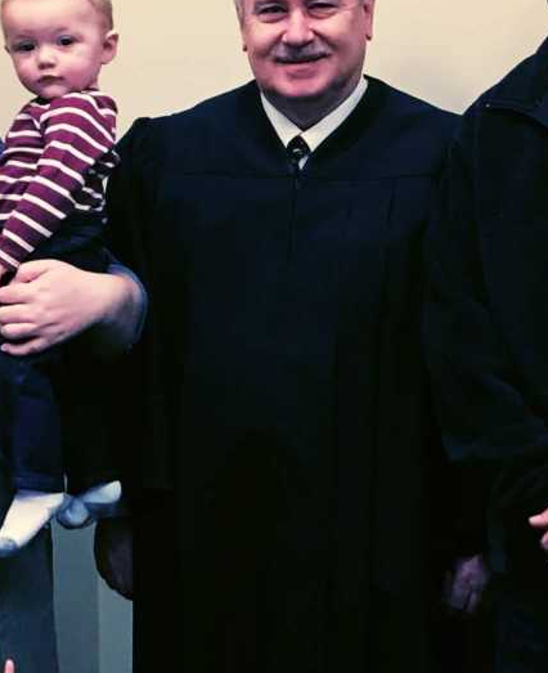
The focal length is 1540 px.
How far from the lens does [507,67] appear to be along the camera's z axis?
2.54 meters

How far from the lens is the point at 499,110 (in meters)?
2.17

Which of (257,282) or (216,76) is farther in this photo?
(216,76)

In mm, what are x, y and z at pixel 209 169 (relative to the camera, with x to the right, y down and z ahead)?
(-99, -253, 2358)

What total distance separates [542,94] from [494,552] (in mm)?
633

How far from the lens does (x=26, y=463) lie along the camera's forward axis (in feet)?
6.84

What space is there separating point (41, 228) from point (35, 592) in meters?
0.54

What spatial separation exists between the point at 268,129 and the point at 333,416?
45 centimetres

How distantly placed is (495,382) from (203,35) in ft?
3.63

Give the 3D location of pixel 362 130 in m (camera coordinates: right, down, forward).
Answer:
(0.13, -0.30, 2.30)

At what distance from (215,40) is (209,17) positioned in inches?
1.8

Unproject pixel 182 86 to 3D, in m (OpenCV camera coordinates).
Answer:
(-0.17, -0.47, 2.92)

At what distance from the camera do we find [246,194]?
231 centimetres

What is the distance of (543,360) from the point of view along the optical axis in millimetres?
2084

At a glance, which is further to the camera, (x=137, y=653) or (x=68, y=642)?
(x=68, y=642)

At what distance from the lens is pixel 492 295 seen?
6.94ft

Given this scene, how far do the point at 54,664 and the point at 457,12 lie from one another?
1241mm

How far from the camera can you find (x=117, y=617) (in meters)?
3.06

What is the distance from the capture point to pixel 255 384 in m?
2.27

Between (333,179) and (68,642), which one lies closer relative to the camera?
(333,179)

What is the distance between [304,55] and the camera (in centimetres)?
224
